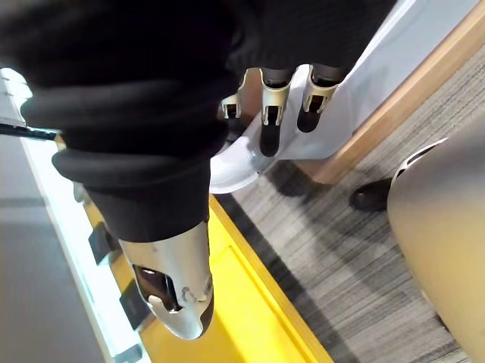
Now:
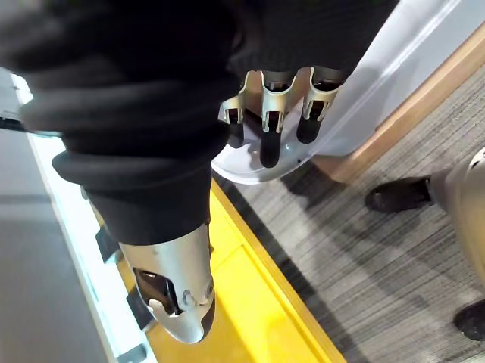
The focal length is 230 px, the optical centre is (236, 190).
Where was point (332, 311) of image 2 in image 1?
[320, 309]
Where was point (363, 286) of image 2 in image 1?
[349, 284]
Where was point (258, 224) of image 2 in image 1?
[247, 224]
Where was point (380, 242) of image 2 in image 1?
[365, 240]
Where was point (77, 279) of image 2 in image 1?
[73, 281]
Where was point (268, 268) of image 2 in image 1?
[255, 267]
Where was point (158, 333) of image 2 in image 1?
[151, 333]
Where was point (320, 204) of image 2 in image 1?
[307, 204]
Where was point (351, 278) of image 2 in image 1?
[337, 276]
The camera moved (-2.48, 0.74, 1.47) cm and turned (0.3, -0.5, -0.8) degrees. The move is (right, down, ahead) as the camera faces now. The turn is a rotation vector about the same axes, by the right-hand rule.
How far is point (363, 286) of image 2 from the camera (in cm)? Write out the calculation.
Match in image 1: (349, 284)
Lens distortion: small
Corrected for the turn = (349, 284) rotated by (-0.3, 0.5, 0.8) degrees = (350, 287)
Disparity in x = 350 - 363 = -13 px
Pixels from centre = 350 - 236 = 114 px
Depth = (focal length * move right - pixels from centre * move ahead) / disparity = (230 * (-2.48) - 114 * 1.47) / (-13) = (-570.4 - 167.58) / (-13) = -737.98 / (-13) = 56.8 cm
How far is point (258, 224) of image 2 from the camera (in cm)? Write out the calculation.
Match in image 1: (247, 224)
Lens distortion: small
Corrected for the turn = (247, 224) rotated by (-0.3, 0.5, 0.8) degrees = (249, 225)
Disparity in x = 249 - 258 = -9 px, too small to triangulate
Estimated depth: about 71.5 cm
